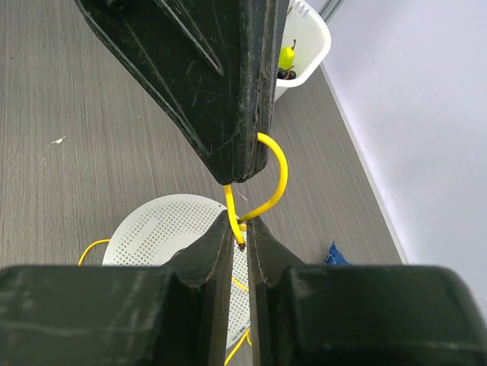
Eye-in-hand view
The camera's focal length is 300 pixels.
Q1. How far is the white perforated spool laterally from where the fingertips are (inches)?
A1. 3.8 in left

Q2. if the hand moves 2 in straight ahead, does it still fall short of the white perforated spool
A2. Yes

